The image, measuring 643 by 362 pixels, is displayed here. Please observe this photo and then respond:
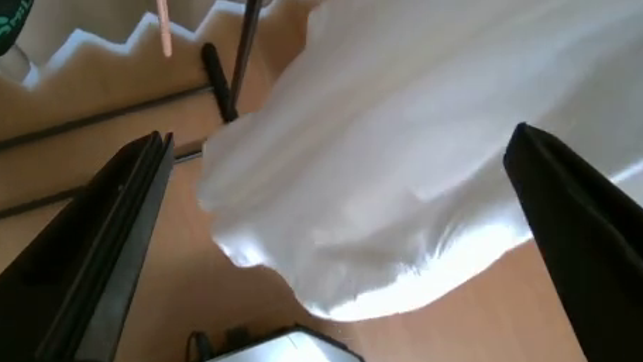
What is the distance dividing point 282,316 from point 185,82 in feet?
2.231

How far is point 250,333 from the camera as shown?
1.180 m

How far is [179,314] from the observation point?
1.148 m

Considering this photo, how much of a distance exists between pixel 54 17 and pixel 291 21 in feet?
2.085

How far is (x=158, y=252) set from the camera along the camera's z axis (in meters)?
1.158

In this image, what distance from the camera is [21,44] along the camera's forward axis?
0.997 metres

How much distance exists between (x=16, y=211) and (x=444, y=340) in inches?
45.61

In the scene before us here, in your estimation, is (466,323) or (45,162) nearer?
(45,162)

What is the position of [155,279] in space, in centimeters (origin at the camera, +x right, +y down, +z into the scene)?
(-41.4, 24.5, 114.9)

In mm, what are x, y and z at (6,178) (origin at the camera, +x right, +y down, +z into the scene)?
(-770, -7, 1096)

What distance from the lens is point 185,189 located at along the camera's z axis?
1202 millimetres

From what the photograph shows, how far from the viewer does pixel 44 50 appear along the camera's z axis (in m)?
1.093

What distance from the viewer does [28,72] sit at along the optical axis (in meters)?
1.121

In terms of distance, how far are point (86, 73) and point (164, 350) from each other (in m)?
0.737

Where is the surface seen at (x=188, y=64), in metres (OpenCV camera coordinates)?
(-0.372, -0.327, 1.264)

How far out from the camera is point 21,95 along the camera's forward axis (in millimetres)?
1138

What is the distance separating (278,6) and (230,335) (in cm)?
94.0

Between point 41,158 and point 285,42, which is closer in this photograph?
point 41,158

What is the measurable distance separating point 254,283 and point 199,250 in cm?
16.7

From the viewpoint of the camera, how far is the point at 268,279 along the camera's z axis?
1218mm
